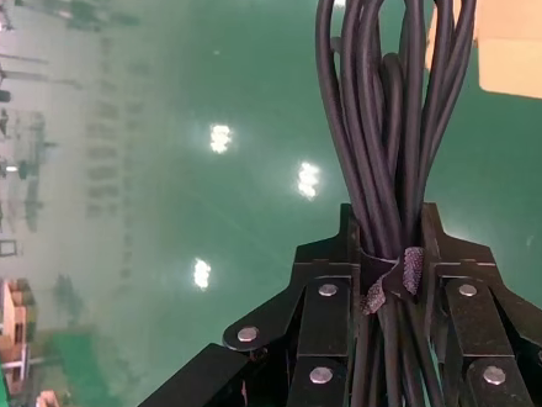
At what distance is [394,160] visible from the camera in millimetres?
147

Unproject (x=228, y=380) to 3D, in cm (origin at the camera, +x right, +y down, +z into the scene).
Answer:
(-0.7, 3.2, 9.7)

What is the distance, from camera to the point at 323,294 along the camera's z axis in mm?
119

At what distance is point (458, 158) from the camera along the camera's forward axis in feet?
1.600

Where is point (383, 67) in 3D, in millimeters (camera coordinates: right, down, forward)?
(31, -38, 146)

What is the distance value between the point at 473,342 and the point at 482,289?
21 millimetres

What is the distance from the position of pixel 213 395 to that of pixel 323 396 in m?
0.019

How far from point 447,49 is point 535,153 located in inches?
13.23

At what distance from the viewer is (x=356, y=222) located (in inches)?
6.04

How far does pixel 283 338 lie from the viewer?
0.111 m

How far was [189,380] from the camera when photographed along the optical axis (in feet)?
0.322

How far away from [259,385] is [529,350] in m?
0.054

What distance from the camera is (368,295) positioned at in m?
0.146

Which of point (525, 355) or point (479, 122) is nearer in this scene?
point (525, 355)

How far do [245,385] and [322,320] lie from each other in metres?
0.020

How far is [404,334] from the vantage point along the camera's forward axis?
14.2 centimetres

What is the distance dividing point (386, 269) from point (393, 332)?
1.7cm

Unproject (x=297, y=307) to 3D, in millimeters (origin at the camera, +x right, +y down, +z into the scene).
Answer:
(6, 23, 120)

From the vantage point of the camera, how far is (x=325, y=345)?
10.2cm
